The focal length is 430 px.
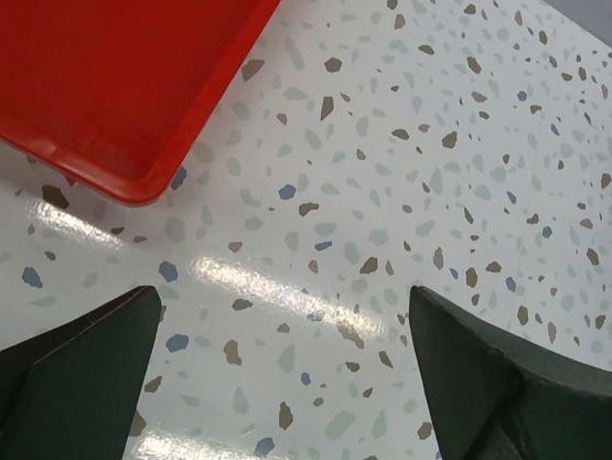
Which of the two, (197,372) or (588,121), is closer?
(197,372)

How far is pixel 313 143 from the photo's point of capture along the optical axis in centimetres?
37.4

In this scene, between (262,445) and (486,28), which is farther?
(486,28)

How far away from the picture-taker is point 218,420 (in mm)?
305

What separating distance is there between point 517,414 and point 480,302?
0.357 m

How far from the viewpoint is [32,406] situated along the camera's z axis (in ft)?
0.258

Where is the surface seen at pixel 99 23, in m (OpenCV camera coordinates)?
(-0.158, -0.158, 0.324)

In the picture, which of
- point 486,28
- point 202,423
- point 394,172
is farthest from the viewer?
point 486,28

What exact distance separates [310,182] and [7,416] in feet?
1.010

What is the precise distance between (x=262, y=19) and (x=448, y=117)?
0.225 metres

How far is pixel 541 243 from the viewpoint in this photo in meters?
0.451

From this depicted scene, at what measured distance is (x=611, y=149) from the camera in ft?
1.716

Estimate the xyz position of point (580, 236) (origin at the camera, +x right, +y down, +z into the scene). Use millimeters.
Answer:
(306, 7, 475)

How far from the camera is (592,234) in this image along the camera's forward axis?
0.483 m

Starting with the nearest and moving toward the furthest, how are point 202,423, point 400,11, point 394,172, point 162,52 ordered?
point 202,423, point 162,52, point 394,172, point 400,11

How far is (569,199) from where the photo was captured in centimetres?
47.9

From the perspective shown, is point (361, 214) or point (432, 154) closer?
point (361, 214)

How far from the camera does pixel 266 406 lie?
12.57 inches

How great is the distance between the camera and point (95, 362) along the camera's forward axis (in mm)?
102

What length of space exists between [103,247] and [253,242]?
108mm

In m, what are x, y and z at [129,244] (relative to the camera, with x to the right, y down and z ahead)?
(-0.126, 0.010, 0.306)

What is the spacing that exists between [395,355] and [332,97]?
234 millimetres

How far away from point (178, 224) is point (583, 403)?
29.6 centimetres
